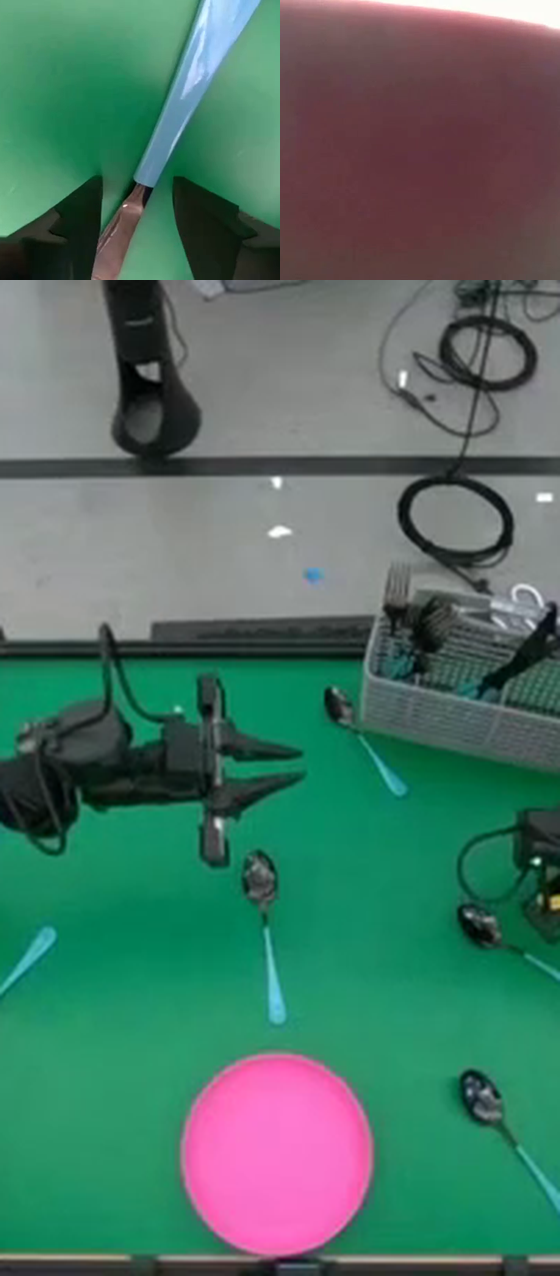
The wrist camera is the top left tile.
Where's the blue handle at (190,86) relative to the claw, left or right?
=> right
